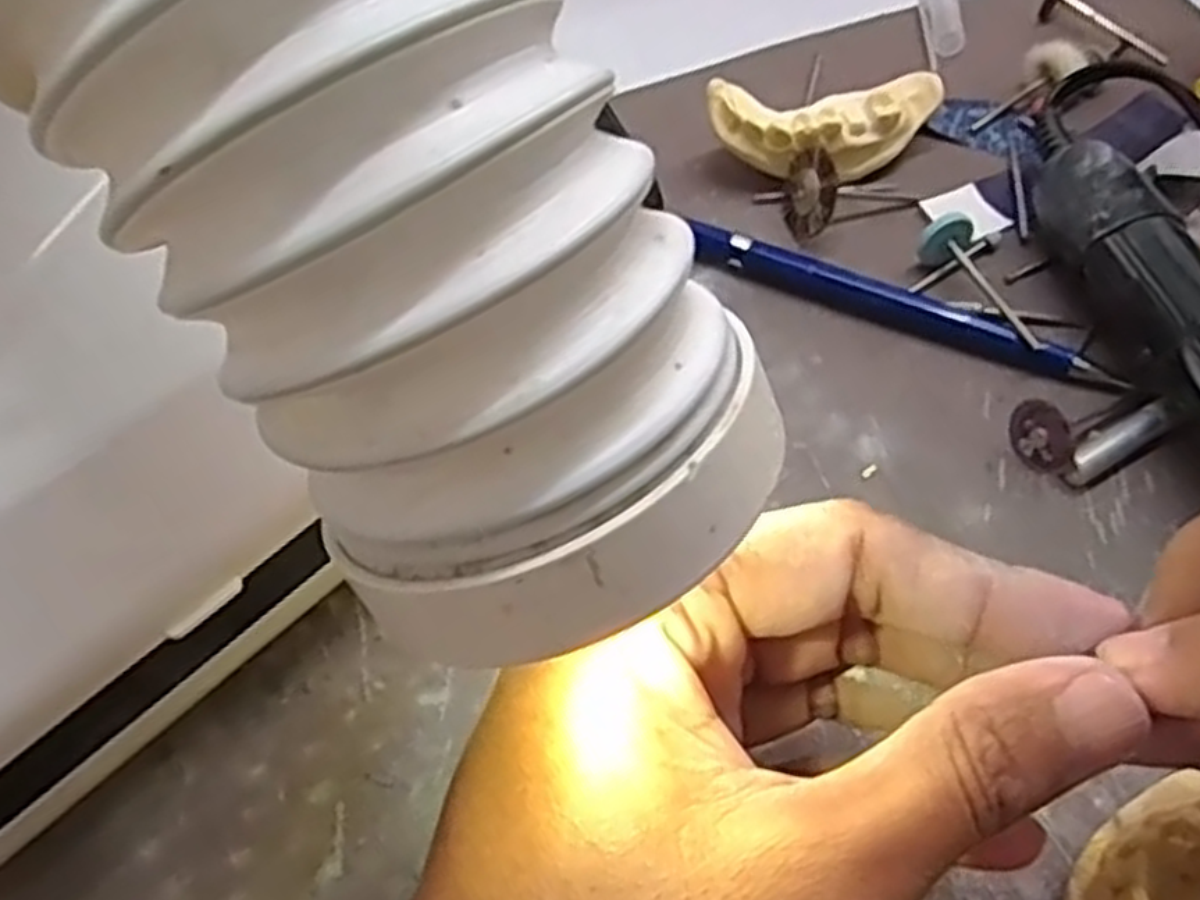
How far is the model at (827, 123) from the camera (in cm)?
30.8
